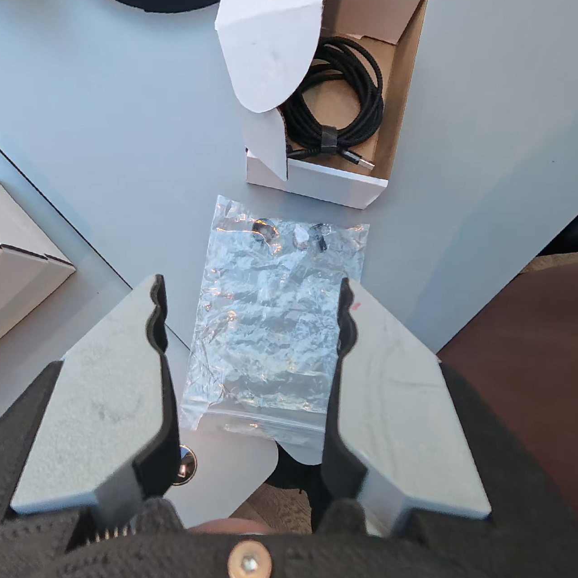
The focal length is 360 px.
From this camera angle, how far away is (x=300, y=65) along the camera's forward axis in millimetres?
155

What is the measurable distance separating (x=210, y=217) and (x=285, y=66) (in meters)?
0.170

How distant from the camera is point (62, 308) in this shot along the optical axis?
0.293m

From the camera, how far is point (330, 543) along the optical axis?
5.1 centimetres

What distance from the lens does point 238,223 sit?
1.011ft

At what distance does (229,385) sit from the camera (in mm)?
292

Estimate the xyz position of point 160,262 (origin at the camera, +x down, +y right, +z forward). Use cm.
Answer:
(-2.1, -11.2, 30.0)

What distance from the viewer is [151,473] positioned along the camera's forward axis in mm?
65

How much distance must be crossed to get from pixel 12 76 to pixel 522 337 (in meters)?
0.453

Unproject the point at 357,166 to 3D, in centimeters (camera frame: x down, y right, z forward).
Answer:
(-10.4, 5.5, 32.9)

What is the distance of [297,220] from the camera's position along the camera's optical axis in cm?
31.9

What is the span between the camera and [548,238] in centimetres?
34.7

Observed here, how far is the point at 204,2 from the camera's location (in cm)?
32.0

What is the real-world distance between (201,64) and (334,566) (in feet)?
1.204

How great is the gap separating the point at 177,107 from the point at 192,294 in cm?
16.2

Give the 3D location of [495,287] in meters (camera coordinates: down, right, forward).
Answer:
(0.001, 0.175, 0.337)

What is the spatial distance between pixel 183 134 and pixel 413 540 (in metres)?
0.327

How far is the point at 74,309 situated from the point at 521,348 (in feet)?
1.128
